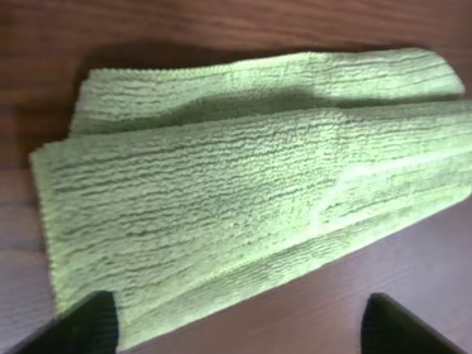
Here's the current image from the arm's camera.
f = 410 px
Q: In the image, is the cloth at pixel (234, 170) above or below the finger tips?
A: Above
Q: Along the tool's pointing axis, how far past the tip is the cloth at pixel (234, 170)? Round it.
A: Around 9 centimetres
